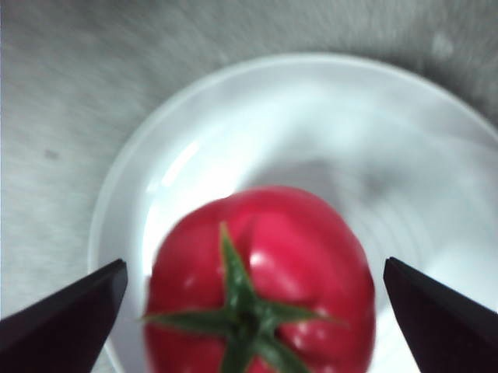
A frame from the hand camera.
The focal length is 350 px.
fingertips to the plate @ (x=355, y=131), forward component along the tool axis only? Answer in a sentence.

That'd be 4 cm.

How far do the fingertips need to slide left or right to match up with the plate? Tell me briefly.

Maybe 4 cm right.

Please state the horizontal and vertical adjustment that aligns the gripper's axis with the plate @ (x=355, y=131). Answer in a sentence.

Shift 4 cm right and 4 cm up.

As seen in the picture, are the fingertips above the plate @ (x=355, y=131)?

No.

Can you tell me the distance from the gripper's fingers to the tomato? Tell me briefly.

3 cm.

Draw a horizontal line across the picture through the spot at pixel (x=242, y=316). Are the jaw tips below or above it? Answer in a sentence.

The jaw tips appear above the spot at pixel (x=242, y=316) in the picture.

